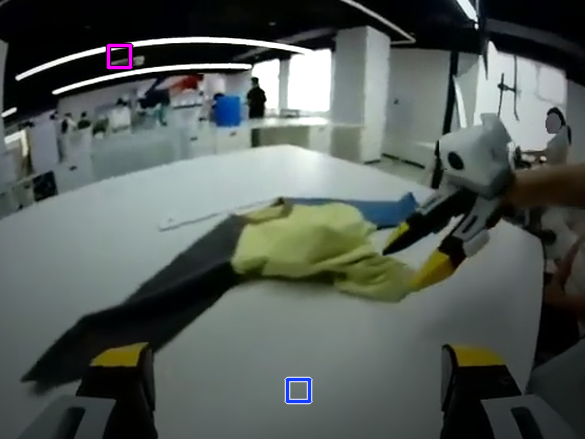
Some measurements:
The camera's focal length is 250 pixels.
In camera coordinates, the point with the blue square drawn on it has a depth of 17.8 centimeters.
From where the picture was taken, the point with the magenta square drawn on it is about 383.6 centimeters away.
